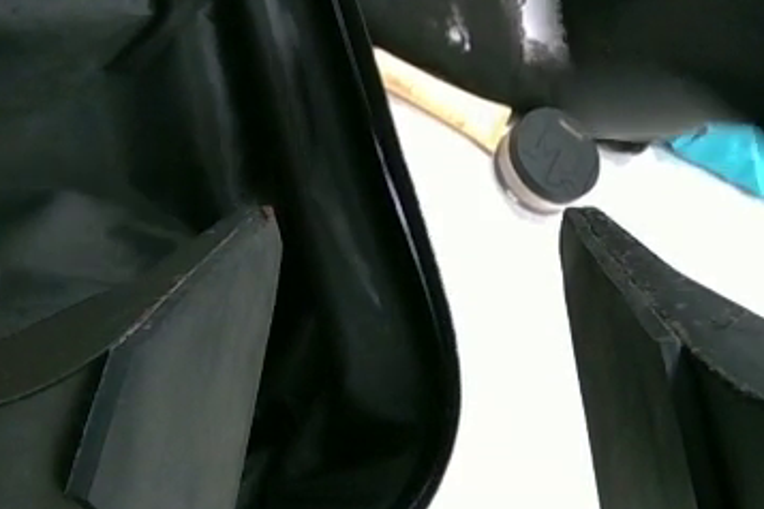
Q1. my fingertips and the luggage seen at (93,240): how far apart?
A1. 10.3 inches

